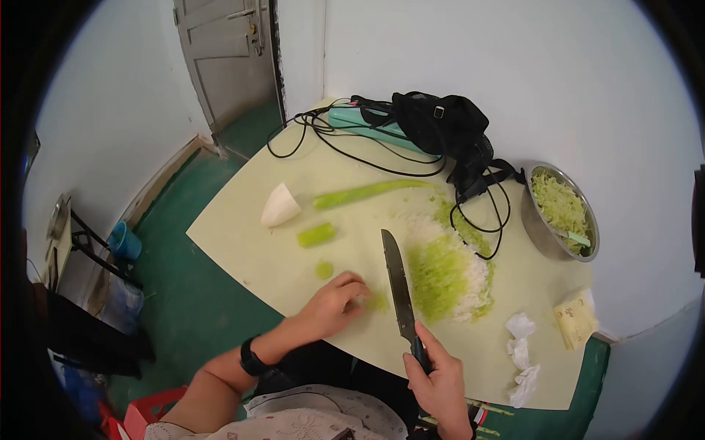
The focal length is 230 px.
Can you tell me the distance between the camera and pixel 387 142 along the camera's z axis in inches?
22.20

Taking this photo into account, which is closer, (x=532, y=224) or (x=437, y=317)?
(x=437, y=317)

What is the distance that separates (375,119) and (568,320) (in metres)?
0.670

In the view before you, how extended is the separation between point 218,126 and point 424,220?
58.25 inches

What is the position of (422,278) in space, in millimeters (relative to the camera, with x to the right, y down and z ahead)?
(93, 96, 369)

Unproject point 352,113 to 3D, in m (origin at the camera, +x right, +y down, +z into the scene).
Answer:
(-0.038, -0.280, 0.535)

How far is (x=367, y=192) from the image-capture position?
458 mm

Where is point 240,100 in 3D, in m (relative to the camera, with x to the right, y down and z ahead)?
(-0.610, -0.588, 0.850)

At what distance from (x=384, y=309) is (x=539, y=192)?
1.558ft

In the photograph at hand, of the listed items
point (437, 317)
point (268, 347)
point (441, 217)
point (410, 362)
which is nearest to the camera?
point (410, 362)

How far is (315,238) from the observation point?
0.376m

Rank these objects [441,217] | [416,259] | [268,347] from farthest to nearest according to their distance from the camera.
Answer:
[441,217], [416,259], [268,347]

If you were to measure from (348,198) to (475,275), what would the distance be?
10.86 inches

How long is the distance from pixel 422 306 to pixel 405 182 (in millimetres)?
269

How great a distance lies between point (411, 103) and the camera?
354 millimetres

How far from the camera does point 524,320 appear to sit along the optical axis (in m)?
0.332

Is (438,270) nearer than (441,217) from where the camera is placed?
Yes

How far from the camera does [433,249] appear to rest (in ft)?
1.236

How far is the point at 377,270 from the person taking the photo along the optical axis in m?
0.386

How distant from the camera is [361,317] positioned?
0.345 meters

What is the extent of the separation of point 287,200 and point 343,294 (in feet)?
0.634

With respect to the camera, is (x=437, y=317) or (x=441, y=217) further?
(x=441, y=217)

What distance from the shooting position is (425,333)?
240 mm
